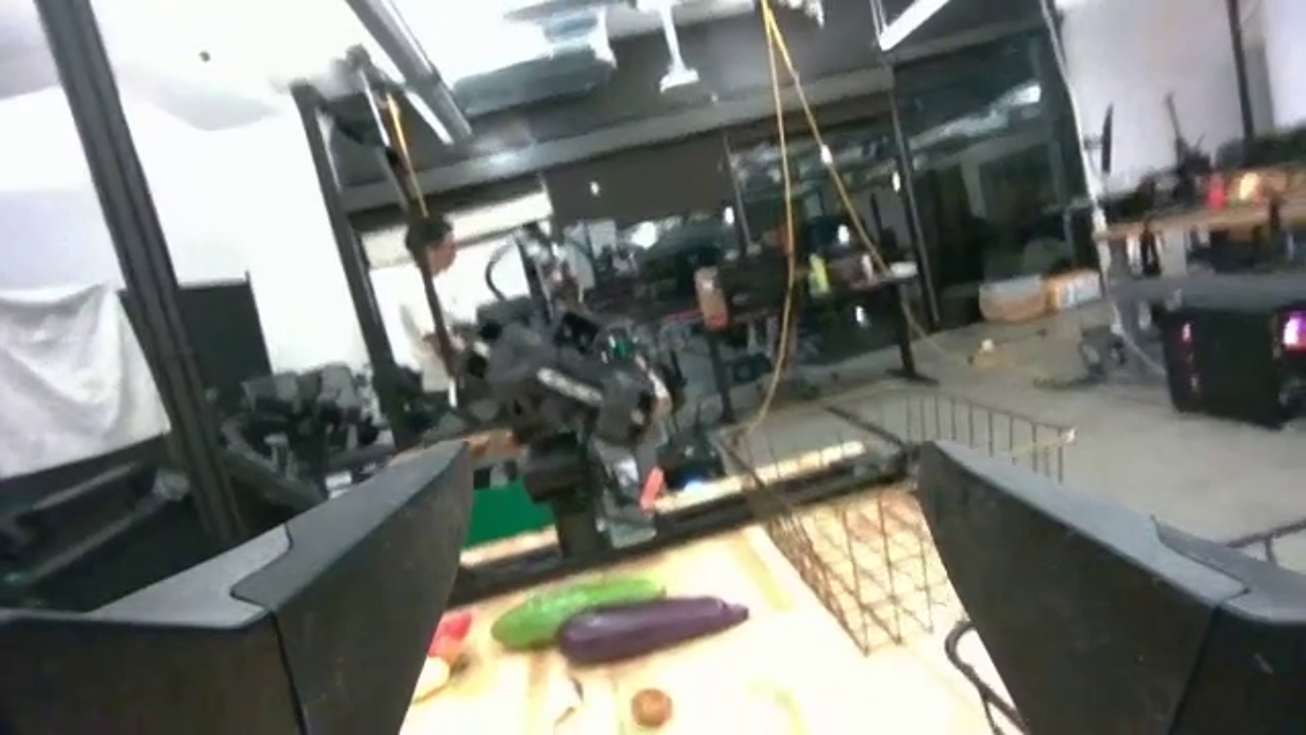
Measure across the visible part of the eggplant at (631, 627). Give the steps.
True span ≈ 14.9 cm
Edge pixels: (559, 646), (731, 603)
Span in the image = √((731 - 559)² + (646 - 603)²) = 177 px
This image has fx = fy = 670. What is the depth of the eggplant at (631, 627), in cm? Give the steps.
Distance from the camera = focal length · true span / span in the image = 670 · 14.9 / 177 = 56.4 cm
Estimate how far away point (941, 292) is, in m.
5.060
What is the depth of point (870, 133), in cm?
485.2
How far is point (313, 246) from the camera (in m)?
4.118
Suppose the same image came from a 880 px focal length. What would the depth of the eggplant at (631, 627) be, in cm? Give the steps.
Distance from the camera = focal length · true span / span in the image = 880 · 14.9 / 177 = 74.1 cm
